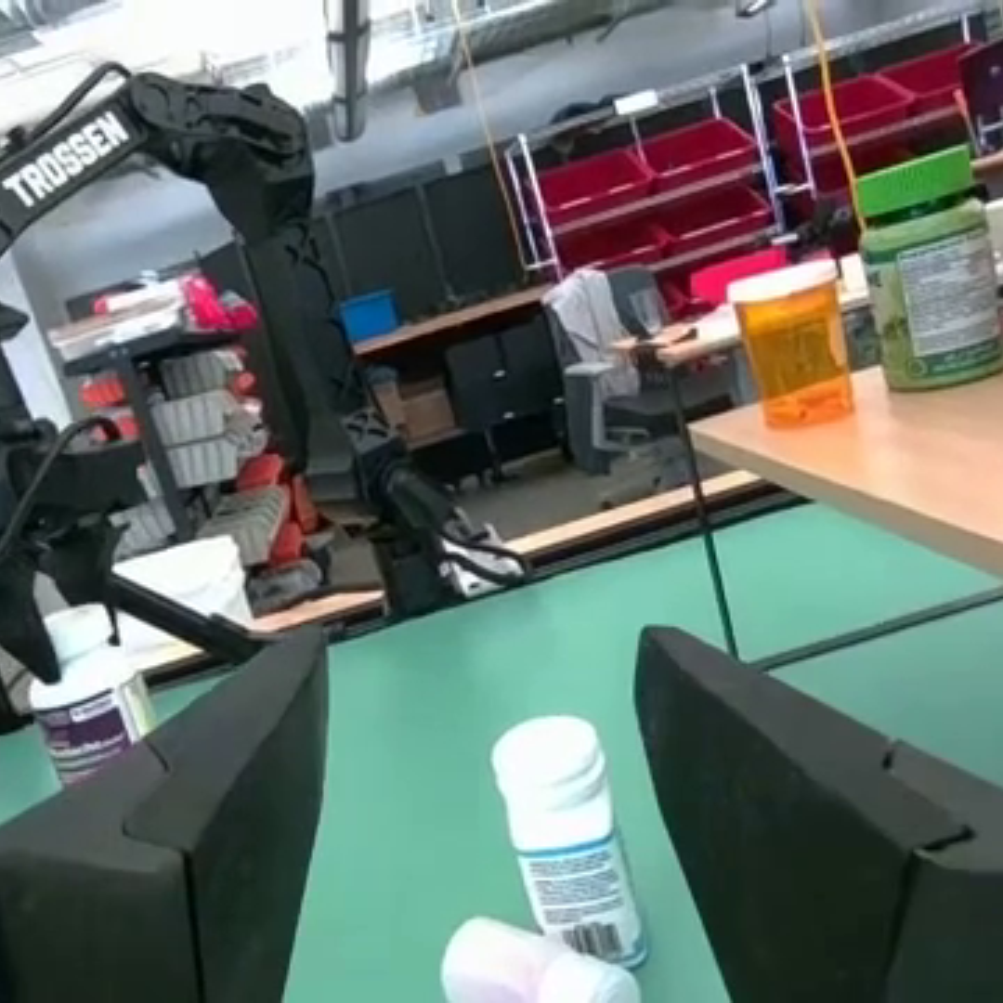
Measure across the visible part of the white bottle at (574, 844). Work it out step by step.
Actual size ≈ 3.5 cm
Endpoints: (519, 857), (617, 835)
Apparent size = sqrt((617 - 519)^2 + (857 - 835)^2) = 100 px
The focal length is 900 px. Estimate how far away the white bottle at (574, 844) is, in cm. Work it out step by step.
Depth = focal length * actual size / apparent size = 900 * 3.5 / 100 = 31.5 cm
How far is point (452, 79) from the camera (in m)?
4.381
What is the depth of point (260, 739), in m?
0.074
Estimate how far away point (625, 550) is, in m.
0.737
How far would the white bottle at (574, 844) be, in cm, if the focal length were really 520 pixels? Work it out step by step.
Depth = focal length * actual size / apparent size = 520 * 3.5 / 100 = 18.2 cm
